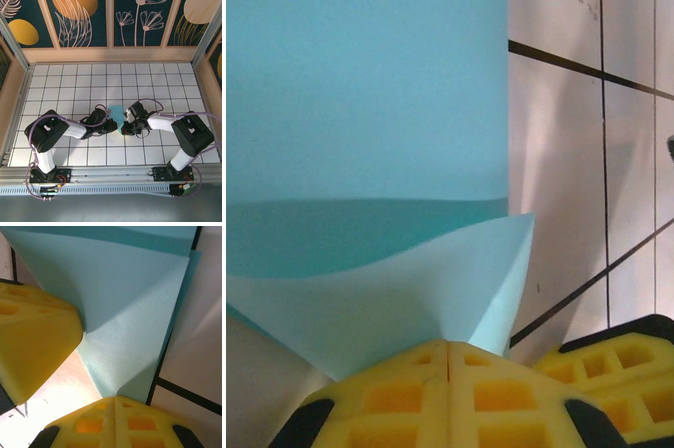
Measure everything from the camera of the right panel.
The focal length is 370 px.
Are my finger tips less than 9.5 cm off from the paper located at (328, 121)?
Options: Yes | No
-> Yes
